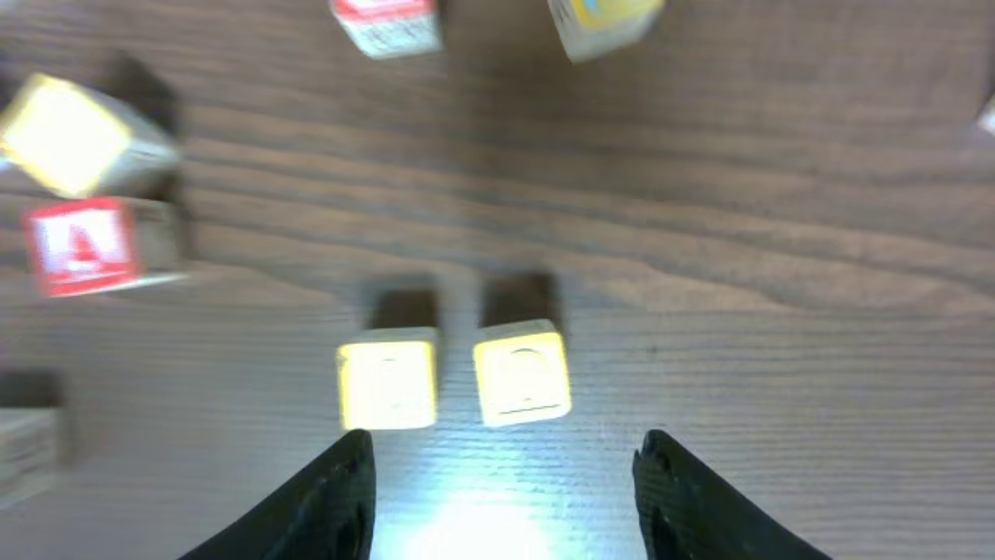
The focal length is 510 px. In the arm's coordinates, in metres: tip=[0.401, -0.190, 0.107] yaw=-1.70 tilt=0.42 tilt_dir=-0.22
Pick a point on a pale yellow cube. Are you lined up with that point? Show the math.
Pale yellow cube: pixel (520, 358)
Going straight down, the gripper lands at: (488, 370)
Error right in the picture: about 0.011 m
Error up in the picture: about 0.003 m
Picture right, in the arm's axes = (cos(yaw), sin(yaw)) = (cos(-1.70), sin(-1.70)) = (-0.129, -0.992)
Picture up, in the arm's axes = (-sin(yaw), cos(yaw)) = (0.992, -0.129)
Move = error right * picture right + error up * picture up = 0.011 * (-0.129, -0.992) + 0.003 * (0.992, -0.129) = (0.002, -0.011) m
New position = tip + move = (0.401, -0.190) + (0.002, -0.011) = (0.403, -0.201) m
Distance to move = sqrt(0.002^2 + (-0.011)^2) = 0.011 m
Lined up (within 0.02 m)? 0.011 < 0.02, so yes
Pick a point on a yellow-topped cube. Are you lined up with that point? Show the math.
Yellow-topped cube: pixel (389, 360)
Going straight down, the gripper lands at: (488, 370)
Error right in the picture: about -0.035 m
Error up in the picture: about 0.003 m
Picture right, in the arm's axes = (cos(yaw), sin(yaw)) = (cos(-1.70), sin(-1.70)) = (-0.129, -0.992)
Picture up, in the arm's axes = (-sin(yaw), cos(yaw)) = (0.992, -0.129)
Move = error right * picture right + error up * picture up = -0.035 * (-0.129, -0.992) + 0.003 * (0.992, -0.129) = (0.007, 0.034) m
New position = tip + move = (0.401, -0.190) + (0.007, 0.034) = (0.408, -0.156) m
Distance to move = sqrt(0.007^2 + 0.034^2) = 0.035 m
Lined up (within 0.02 m)? 0.035 >= 0.02, so no
